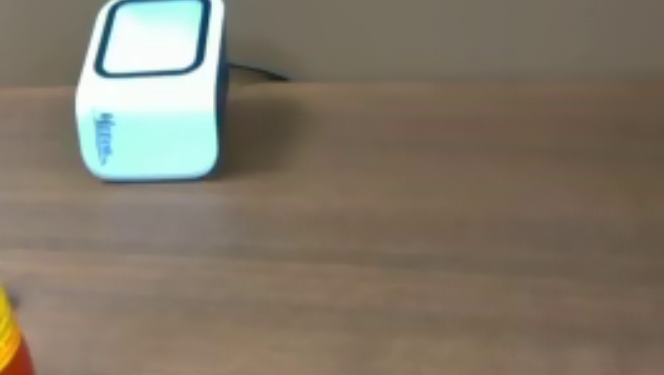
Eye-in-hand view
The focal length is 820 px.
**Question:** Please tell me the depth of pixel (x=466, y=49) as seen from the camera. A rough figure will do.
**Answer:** about 62 cm

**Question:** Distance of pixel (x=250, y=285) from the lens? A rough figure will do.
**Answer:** about 42 cm

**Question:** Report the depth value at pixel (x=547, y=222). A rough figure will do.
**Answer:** about 46 cm

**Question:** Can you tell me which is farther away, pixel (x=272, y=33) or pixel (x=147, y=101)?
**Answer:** pixel (x=272, y=33)

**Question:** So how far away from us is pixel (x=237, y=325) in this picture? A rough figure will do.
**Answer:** about 39 cm

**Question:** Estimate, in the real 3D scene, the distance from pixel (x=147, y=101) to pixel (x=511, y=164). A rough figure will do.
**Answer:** about 23 cm

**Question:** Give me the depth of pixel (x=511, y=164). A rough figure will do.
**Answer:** about 52 cm

